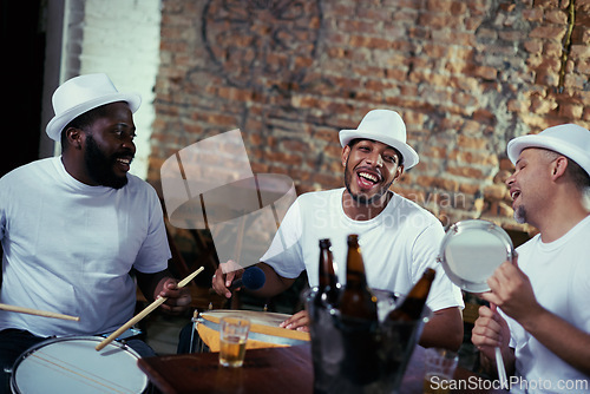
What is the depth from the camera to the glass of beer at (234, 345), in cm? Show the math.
Edge pixels: (235, 317), (233, 367)
Physical span across the view ≈ 11.8 cm
Span in pixels = √((235 − 233)² + (367 − 317)²) = 50 px
Focal length ≈ 610 px
Distance = focal length × physical span ÷ span in pixels = 610 × 11.8 ÷ 50 = 144.0 cm
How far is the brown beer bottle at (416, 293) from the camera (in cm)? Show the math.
Edge pixels: (434, 270), (391, 321)
Physical span across the view ≈ 13.5 cm
Span in pixels = √((434 − 391)² + (321 − 270)²) = 67 px
Distance = focal length × physical span ÷ span in pixels = 610 × 13.5 ÷ 67 = 122.9 cm
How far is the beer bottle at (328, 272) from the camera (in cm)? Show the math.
Edge pixels: (327, 238), (322, 305)
Physical span across the view ≈ 15.2 cm
Span in pixels = √((327 − 322)² + (305 − 238)²) = 67 px
Distance = focal length × physical span ÷ span in pixels = 610 × 15.2 ÷ 67 = 138.4 cm
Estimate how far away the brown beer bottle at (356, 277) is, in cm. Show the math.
Edge pixels: (357, 235), (357, 319)
Physical span across the view ≈ 18.0 cm
Span in pixels = 319 − 235 = 84 px
Distance = focal length × physical span ÷ span in pixels = 610 × 18.0 ÷ 84 = 130.7 cm
